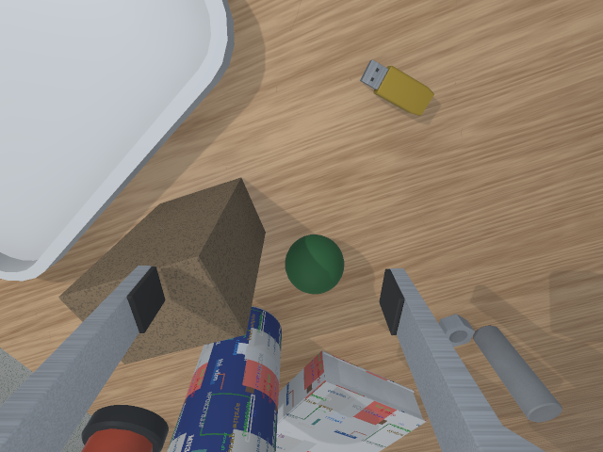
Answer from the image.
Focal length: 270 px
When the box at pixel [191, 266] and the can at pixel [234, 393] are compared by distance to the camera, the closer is the box.
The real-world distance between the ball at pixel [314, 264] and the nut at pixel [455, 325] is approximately 6.4 inches.
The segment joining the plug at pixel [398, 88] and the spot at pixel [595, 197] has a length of 7.0 inches.
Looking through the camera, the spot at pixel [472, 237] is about 8.5 inches away.
